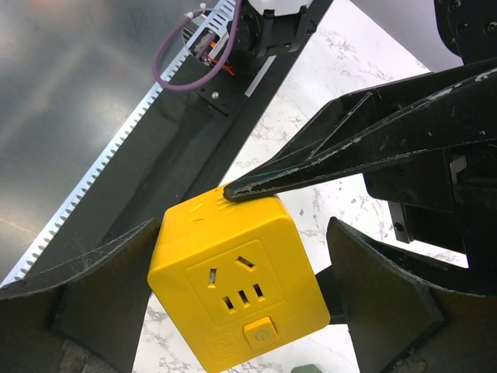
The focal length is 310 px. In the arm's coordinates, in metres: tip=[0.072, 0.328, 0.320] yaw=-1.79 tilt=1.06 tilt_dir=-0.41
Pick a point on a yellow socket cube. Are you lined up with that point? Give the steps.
Yellow socket cube: at (233, 295)
Where the gripper would land if it went straight down: (243, 229)
Offset right in the image ≈ -0.012 m
Offset up in the image ≈ -0.025 m
Image right, in the arm's axes = (cos(yaw), sin(yaw)) = (cos(-1.79), sin(-1.79)) = (-0.217, -0.976)
Image up, in the arm's axes = (-sin(yaw), cos(yaw)) = (0.976, -0.217)
Move = offset right * image right + offset up * image up = -0.012 * (-0.217, -0.976) + (-0.025) * (0.976, -0.217) = (-0.022, 0.017) m
Target = tip + move = (0.072, 0.328) + (-0.022, 0.017) = (0.050, 0.345) m
Distance to move = sqrt((-0.022)^2 + 0.017^2) = 0.028 m
Lined up (within 0.02 m)? 0.028 >= 0.02, so no
